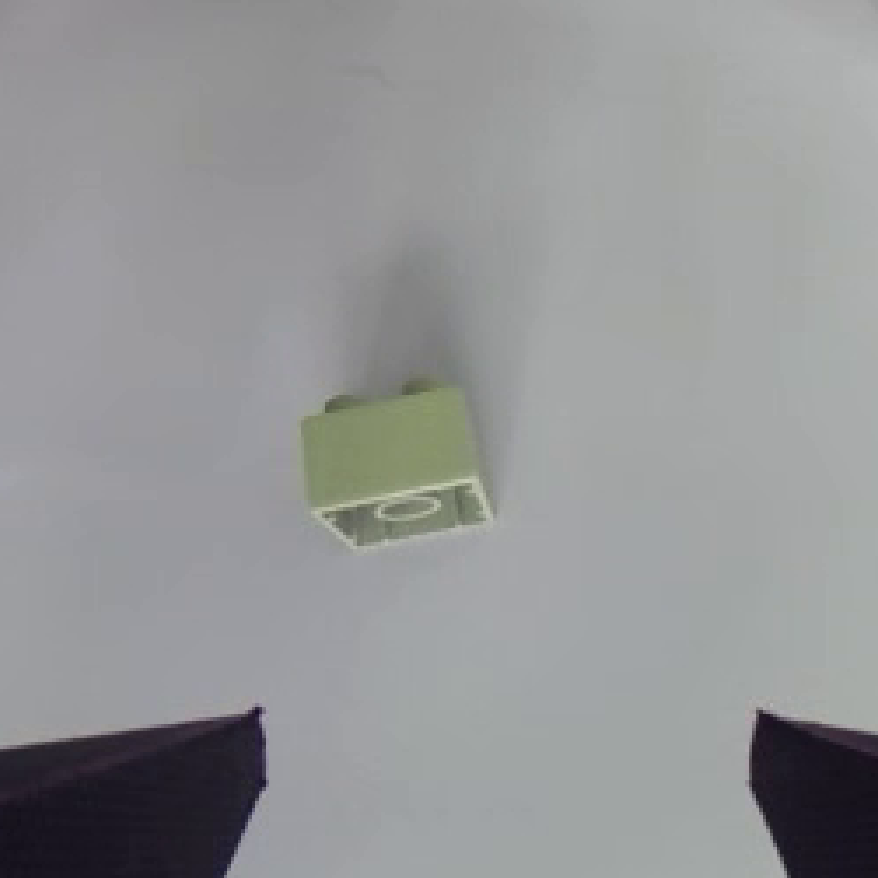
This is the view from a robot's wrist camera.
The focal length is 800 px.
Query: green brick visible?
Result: yes
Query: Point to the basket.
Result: no basket in view
